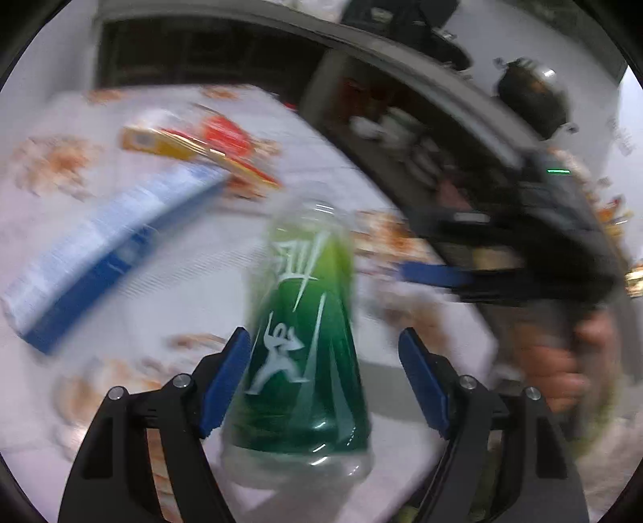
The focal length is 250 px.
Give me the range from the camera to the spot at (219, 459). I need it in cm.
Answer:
Looks like 10.6 centimeters.
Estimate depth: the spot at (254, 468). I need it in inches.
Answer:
Depth: 4.4 inches.
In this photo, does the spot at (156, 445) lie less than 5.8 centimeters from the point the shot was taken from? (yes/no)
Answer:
No.
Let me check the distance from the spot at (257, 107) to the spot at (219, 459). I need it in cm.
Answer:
They're about 55.5 centimeters apart.
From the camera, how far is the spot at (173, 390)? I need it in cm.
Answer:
Roughly 6.6 centimeters.
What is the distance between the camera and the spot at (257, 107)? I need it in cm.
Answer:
Looks like 42.0 centimeters.
